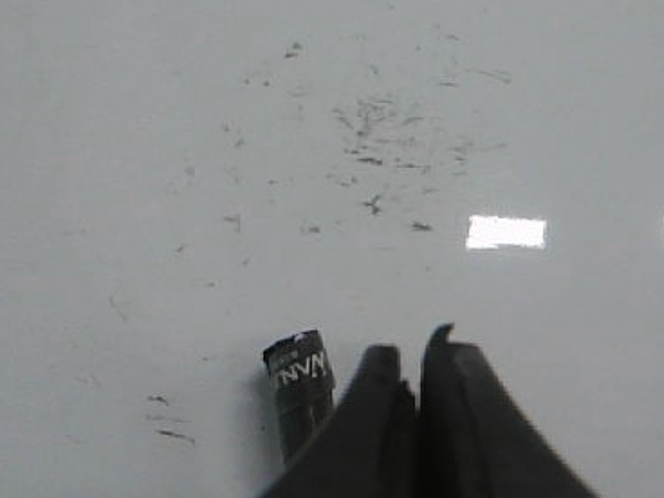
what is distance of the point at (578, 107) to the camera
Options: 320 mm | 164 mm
320 mm
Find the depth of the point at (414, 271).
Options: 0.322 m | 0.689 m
0.322 m
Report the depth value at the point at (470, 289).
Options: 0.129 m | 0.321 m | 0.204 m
0.321 m
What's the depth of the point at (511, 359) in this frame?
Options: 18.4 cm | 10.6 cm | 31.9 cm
31.9 cm
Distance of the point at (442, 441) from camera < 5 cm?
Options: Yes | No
No
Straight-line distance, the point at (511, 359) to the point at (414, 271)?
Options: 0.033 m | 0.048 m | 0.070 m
0.048 m
